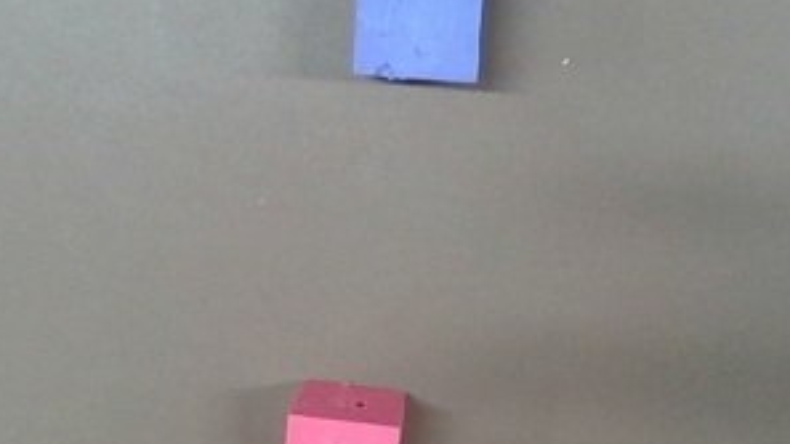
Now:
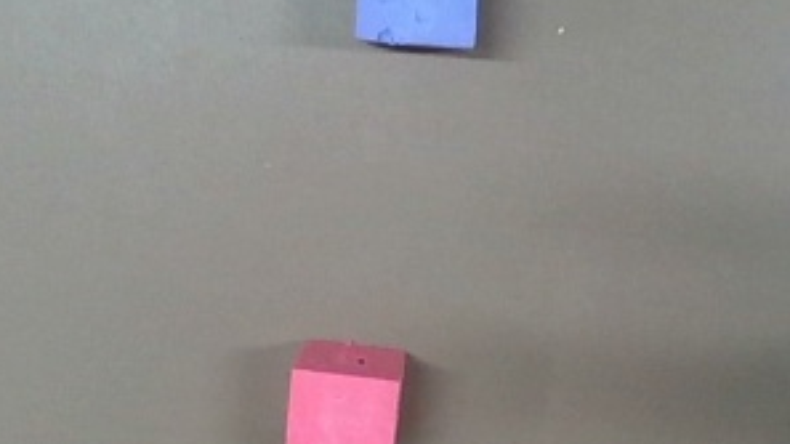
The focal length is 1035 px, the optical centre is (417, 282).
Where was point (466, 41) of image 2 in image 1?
[469, 75]
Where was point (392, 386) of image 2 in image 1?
[392, 432]
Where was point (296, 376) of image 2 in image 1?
[293, 421]
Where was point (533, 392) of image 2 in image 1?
[537, 433]
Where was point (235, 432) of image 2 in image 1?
out of view
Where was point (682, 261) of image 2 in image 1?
[691, 299]
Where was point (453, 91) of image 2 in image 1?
[454, 124]
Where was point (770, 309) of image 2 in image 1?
[782, 348]
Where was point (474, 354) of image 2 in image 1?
[477, 395]
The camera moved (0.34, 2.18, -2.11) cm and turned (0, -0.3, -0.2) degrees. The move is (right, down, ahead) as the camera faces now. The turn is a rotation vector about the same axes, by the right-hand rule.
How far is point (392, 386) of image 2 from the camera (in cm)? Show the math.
Same point in image 1: (392, 432)
Lens distortion: small
Without the rotation = (392, 432) rotated by (0, 0.3, 0.2) degrees = (397, 432)
Shift in y = 432 - 386 = 46 px
Pixels from centre = 432 - 282 = 150 px
Depth = (focal length × move down - pixels from centre × move ahead) / shift = (1035 × 2.18 - 150 × (-2.11)) / 46 = (2256.3 - (-316.5)) / 46 = 2572.8 / 46 = 55.9 cm
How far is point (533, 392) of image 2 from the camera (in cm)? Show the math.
Same point in image 1: (537, 433)
Lens distortion: small
Without the rotation = (537, 433) rotated by (0, 0.3, 0.2) degrees = (542, 434)
Shift in y = 434 - 392 = 42 px
Pixels from centre = 434 - 282 = 152 px
Depth = (focal length × move down - pixels from centre × move ahead) / shift = (1035 × 2.18 - 152 × (-2.11)) / 42 = (2256.3 - (-320.72)) / 42 = 2577.02 / 42 = 61.4 cm
